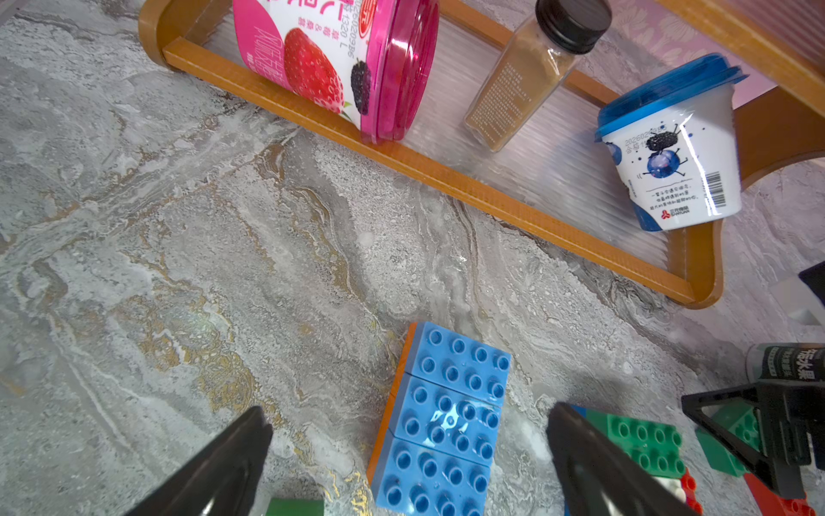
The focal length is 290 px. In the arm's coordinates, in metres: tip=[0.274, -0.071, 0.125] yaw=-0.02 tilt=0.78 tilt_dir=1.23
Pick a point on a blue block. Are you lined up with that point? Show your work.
Blue block: pixel (447, 420)
Where the gripper would land, going straight down: (361, 375)
Offset right in the image ≈ 0.045 m
Offset up in the image ≈ -0.021 m
Image right, in the arm's axes = (cos(yaw), sin(yaw)) = (cos(-0.02), sin(-0.02)) = (1.000, -0.020)
Image up, in the arm's axes = (-sin(yaw), cos(yaw)) = (0.020, 1.000)
Move = offset right × image right + offset up × image up = 0.045 × (1.000, -0.020) + (-0.021) × (0.020, 1.000) = (0.045, -0.022) m
Target = tip + move = (0.274, -0.071) + (0.045, -0.022) = (0.319, -0.093) m
Length of the move = √(0.045² + (-0.022)²) = 0.050 m
Lined up (within 0.02 m)? 0.050 ≥ 0.02, so no
